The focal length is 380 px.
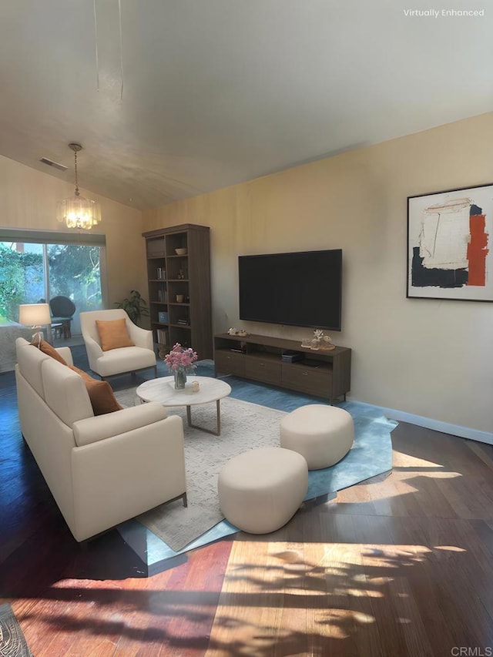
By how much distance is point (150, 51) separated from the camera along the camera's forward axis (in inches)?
117

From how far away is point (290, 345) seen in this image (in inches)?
176

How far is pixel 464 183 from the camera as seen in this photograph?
3209 mm

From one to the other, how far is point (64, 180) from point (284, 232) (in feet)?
12.8

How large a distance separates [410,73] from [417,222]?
3.92 ft

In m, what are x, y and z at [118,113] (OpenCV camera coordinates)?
(-1.34, -2.25, 3.97)

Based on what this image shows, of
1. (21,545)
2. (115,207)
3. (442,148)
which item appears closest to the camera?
(21,545)

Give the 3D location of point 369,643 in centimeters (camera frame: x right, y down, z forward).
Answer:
(49, 125, 151)

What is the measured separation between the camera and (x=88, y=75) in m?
3.42

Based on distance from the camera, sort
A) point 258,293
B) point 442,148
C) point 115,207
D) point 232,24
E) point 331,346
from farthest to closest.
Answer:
point 115,207
point 258,293
point 331,346
point 442,148
point 232,24

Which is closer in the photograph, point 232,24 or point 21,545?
point 21,545

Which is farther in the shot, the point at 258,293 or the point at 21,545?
the point at 258,293

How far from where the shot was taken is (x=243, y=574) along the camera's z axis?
1.87 meters

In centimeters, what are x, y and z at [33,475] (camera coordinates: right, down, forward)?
(-161, 111, 287)

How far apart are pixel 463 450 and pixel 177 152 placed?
440 cm

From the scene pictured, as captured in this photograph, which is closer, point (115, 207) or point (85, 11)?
point (85, 11)

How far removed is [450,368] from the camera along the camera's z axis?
11.3ft

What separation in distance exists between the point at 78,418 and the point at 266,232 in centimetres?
359

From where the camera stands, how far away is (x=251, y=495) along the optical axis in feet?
6.82

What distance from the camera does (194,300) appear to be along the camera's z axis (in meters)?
5.74

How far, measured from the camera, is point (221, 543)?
6.86 feet

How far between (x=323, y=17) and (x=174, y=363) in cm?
275

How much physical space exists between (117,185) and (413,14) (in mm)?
4913
